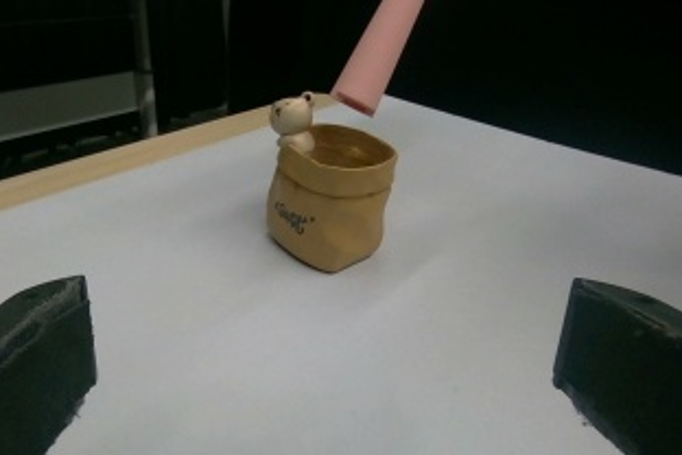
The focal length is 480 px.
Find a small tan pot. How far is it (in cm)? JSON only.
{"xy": [331, 180], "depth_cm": 28.4}
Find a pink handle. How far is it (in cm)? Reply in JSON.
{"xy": [361, 86], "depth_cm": 27.9}
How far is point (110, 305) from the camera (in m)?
0.286
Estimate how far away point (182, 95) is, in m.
2.001
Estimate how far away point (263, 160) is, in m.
0.473
